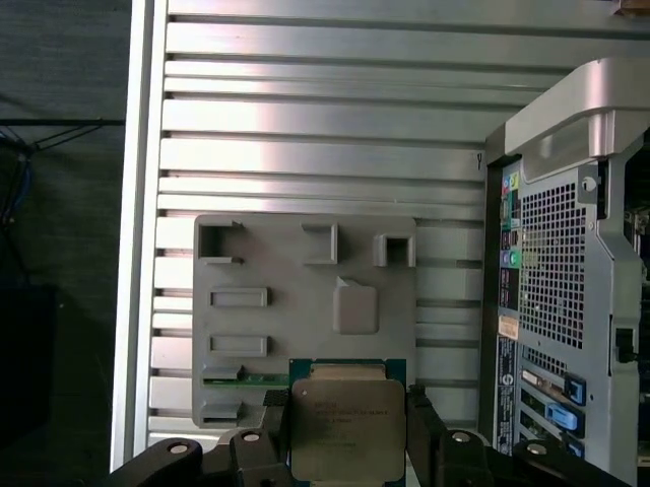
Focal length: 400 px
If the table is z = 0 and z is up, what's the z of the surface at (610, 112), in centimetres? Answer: 16.6 centimeters
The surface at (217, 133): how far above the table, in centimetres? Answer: 0.0 centimeters
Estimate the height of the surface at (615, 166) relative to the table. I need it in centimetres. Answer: 15.5 centimeters
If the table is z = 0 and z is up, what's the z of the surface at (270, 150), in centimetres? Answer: 0.0 centimeters
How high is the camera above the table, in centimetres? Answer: 40.0 centimeters
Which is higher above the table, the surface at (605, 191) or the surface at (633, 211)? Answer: The surface at (605, 191)
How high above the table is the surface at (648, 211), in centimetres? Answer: 2.2 centimeters
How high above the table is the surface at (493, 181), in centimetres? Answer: 1.6 centimeters
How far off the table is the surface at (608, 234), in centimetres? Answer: 15.5 centimeters
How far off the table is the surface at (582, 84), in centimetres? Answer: 16.1 centimeters
